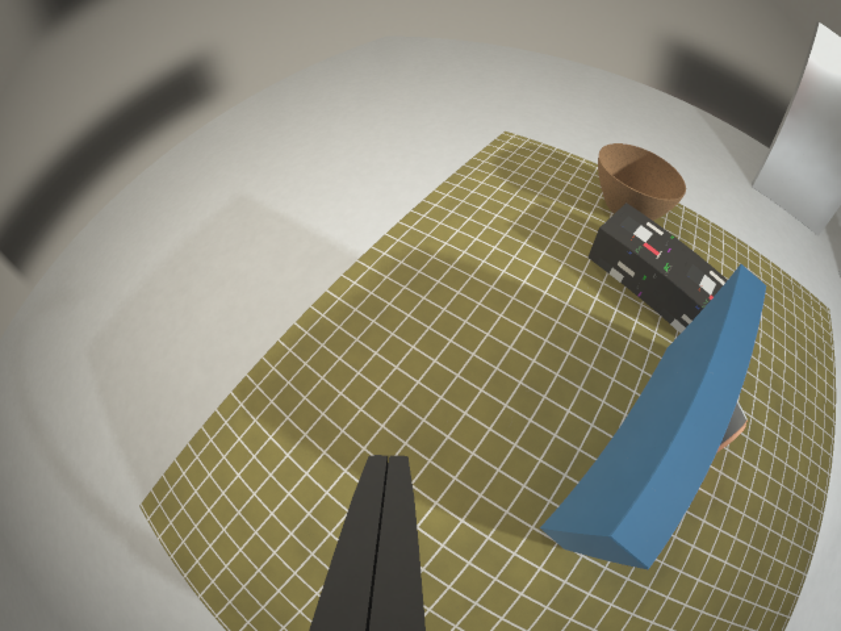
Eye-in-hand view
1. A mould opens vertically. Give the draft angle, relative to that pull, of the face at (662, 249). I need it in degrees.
90
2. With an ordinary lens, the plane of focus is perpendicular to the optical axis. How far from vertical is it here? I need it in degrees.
57
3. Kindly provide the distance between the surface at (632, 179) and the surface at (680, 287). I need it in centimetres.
25.4
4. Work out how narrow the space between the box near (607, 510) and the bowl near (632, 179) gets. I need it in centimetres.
17.6
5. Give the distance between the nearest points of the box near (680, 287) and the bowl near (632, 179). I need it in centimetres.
1.0
